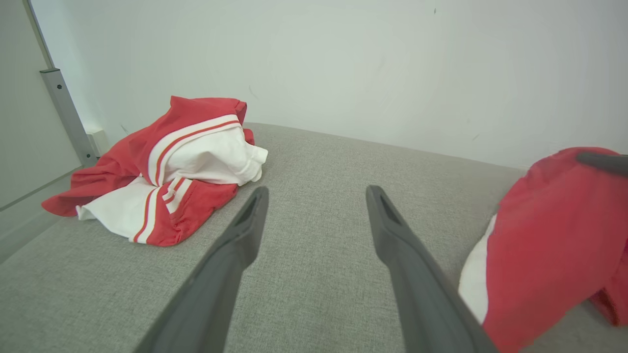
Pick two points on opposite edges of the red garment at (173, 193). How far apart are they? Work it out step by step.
Real span ≈ 12.3 cm
Edge pixels: (129, 135), (199, 226)
Span in the image = sqrt((199 - 129)^2 + (226 - 135)^2) = 115 px
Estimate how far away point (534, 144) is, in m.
0.551
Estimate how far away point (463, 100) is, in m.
0.538
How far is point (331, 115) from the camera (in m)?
0.619
